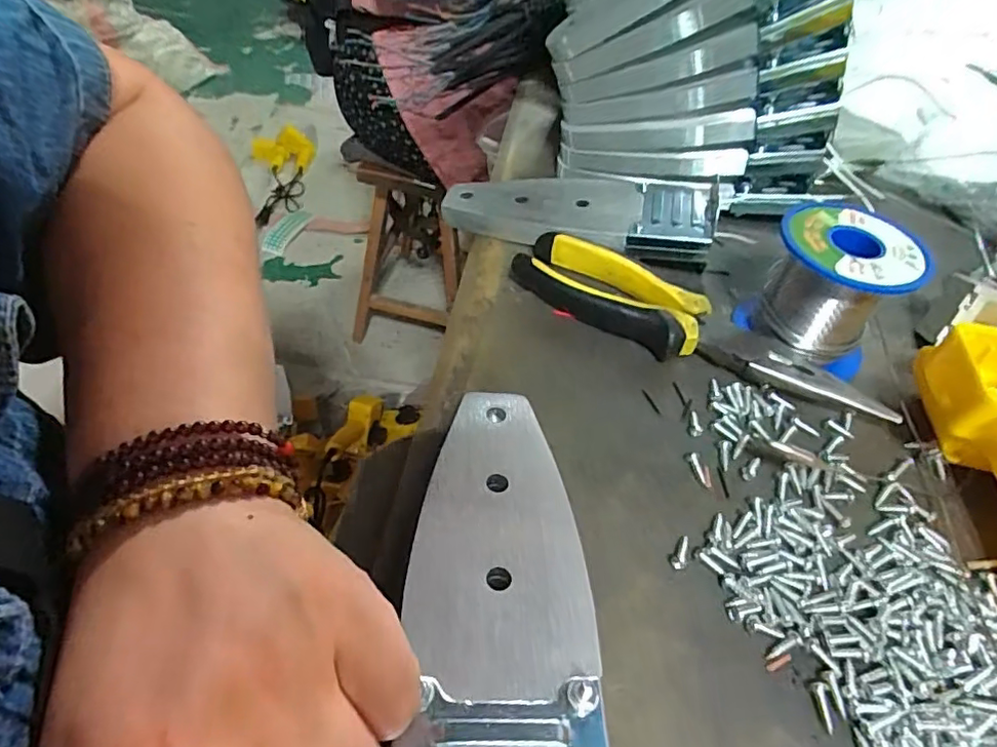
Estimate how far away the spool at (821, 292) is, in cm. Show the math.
Edge pixels: (874, 214), (800, 355)
Actual size ≈ 7.9 cm
Size in the image = √((874 - 800)² + (355 - 214)²) = 159 px
Focal length ≈ 580 px
Distance from the camera = focal length · actual size / size in the image = 580 · 7.9 / 159 = 28.8 cm
